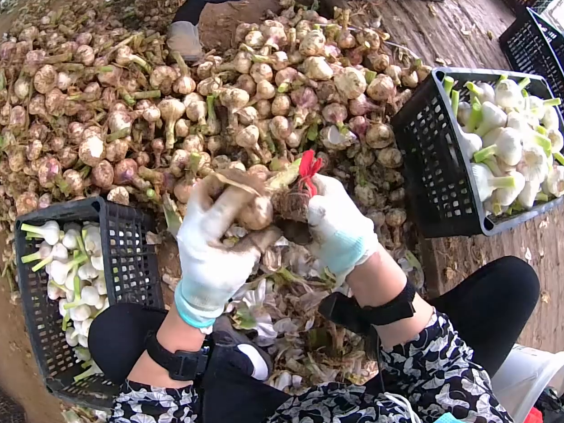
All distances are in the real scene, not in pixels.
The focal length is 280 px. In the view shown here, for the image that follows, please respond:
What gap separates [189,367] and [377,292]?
0.686 feet

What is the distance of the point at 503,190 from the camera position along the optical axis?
34.9 centimetres

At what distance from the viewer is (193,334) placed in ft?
0.822

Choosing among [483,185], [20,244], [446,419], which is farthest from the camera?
[20,244]

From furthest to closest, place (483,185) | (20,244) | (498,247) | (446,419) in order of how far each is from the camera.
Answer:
(498,247) → (20,244) → (483,185) → (446,419)

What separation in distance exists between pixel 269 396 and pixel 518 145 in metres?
0.570

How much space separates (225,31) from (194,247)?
783mm

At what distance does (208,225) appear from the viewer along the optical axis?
0.233 metres

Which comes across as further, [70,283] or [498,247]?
[498,247]

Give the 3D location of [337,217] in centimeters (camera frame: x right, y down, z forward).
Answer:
(5.0, 0.5, 24.7)

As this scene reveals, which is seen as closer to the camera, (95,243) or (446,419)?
(446,419)

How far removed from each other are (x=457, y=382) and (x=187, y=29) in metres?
0.908

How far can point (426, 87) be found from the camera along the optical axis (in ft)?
1.380

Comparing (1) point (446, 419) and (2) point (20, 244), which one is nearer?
(1) point (446, 419)

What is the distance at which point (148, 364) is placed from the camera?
23.7cm

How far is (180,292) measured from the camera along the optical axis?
0.838ft

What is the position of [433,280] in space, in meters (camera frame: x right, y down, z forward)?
(0.366, 0.163, 0.584)

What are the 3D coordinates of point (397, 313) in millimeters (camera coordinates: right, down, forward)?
(121, 104, 257)

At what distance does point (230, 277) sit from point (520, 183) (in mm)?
464

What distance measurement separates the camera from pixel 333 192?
275mm

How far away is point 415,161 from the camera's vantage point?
554 mm

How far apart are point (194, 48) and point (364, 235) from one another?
2.183 feet

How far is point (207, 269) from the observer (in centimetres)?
23.9
